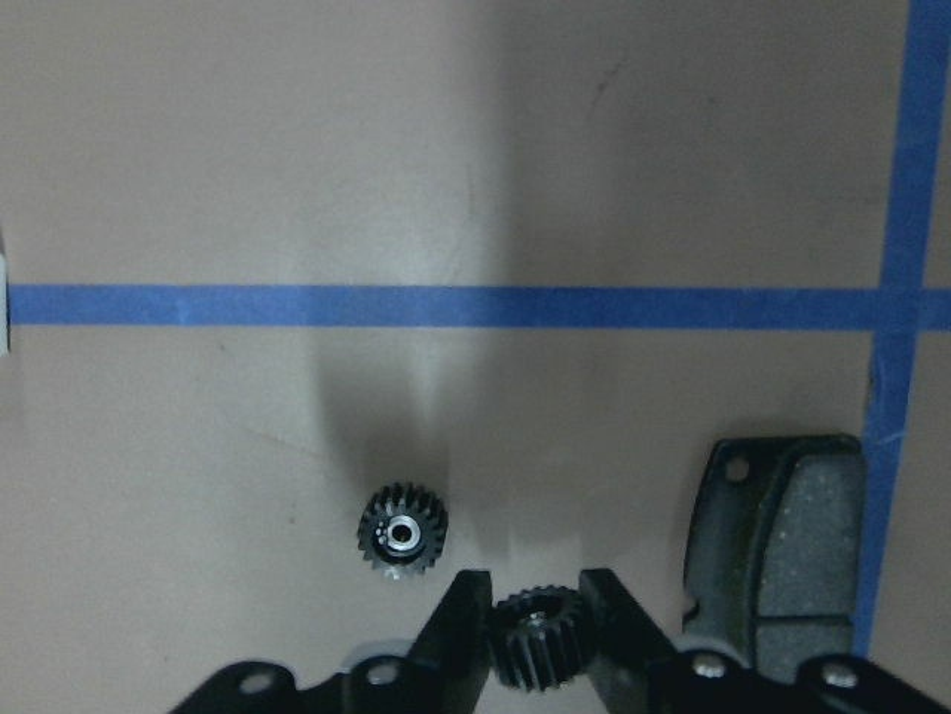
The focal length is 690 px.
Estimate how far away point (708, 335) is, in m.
0.166
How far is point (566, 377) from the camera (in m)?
0.169
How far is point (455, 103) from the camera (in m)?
0.155
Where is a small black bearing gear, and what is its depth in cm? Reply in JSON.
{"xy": [404, 524], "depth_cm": 17.1}
